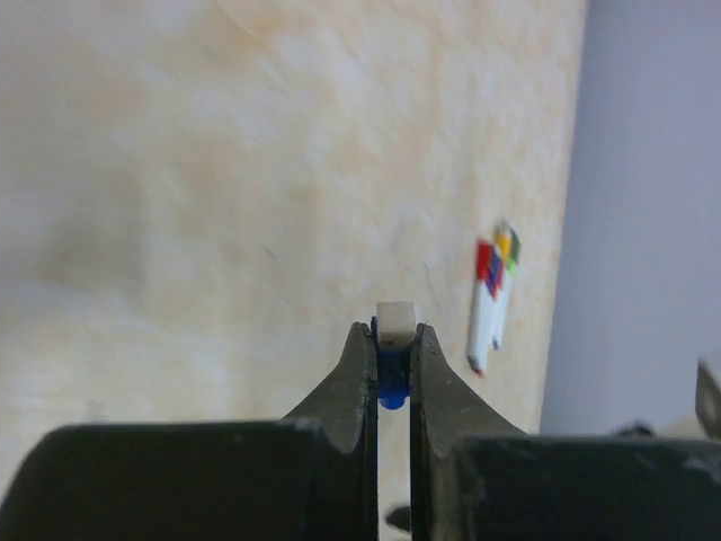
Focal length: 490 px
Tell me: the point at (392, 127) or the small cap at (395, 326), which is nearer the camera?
the small cap at (395, 326)

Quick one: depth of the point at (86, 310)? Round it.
16 centimetres

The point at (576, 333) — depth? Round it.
69 centimetres

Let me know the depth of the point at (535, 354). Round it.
62 centimetres

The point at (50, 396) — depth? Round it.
16 centimetres

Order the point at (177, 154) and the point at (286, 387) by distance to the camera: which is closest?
the point at (177, 154)

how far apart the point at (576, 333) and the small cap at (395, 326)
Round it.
65 centimetres

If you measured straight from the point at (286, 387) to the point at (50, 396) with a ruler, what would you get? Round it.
11 centimetres

